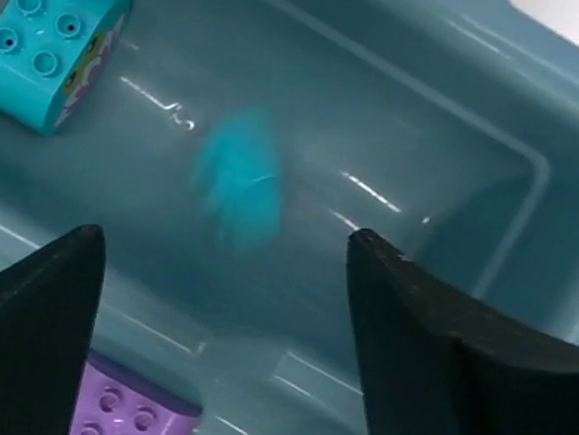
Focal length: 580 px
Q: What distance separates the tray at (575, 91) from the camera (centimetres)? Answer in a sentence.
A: It's roughly 16.3 centimeters from the lens.
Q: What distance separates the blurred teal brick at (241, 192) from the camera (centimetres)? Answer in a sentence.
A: It's roughly 23.5 centimeters from the lens.
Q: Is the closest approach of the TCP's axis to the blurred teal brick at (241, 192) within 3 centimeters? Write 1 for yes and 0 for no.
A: 0
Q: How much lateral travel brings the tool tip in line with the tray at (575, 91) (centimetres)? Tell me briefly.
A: Maybe 10.0 centimeters right.
